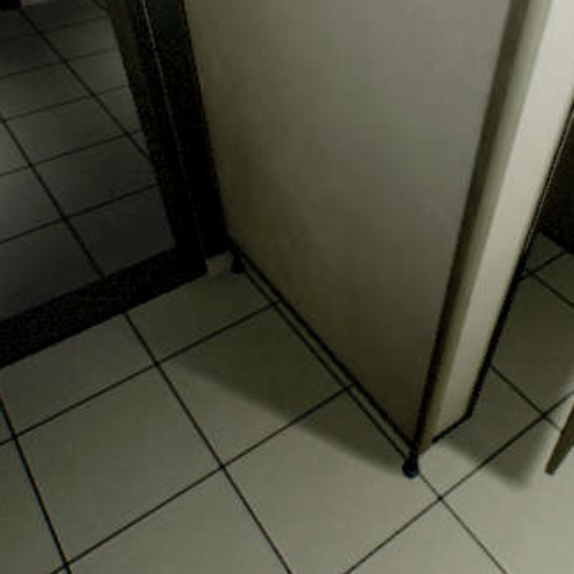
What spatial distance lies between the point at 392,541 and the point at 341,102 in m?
1.26

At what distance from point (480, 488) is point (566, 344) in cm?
72

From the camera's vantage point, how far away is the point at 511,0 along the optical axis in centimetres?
71

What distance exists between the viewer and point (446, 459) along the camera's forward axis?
1801mm

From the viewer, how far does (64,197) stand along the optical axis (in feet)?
9.41

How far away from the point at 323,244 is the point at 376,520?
86 cm

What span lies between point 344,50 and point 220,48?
608 millimetres

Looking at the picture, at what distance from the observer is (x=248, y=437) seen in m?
1.92

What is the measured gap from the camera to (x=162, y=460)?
1.89 m

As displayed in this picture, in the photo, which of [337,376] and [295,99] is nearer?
[295,99]

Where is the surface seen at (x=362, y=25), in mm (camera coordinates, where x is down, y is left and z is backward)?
(-469, -142, -1012)

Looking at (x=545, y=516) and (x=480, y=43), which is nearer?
(x=480, y=43)

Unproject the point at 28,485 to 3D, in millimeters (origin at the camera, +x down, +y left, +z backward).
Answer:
(626, 792, -1875)

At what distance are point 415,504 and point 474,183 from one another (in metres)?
1.17

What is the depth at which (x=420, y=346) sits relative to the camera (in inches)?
52.6

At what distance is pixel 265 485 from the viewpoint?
70.9 inches

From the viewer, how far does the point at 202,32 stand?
1645 mm

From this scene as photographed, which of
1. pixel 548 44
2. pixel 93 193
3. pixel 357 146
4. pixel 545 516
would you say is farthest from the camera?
pixel 93 193

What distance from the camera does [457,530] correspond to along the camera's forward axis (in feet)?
5.39

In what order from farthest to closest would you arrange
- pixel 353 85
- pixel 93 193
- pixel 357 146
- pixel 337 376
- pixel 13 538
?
1. pixel 93 193
2. pixel 337 376
3. pixel 13 538
4. pixel 357 146
5. pixel 353 85

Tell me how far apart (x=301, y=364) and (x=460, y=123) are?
4.43 feet

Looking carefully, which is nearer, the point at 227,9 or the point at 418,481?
the point at 227,9

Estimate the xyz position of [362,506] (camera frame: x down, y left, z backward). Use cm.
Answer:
(69, -24, -172)
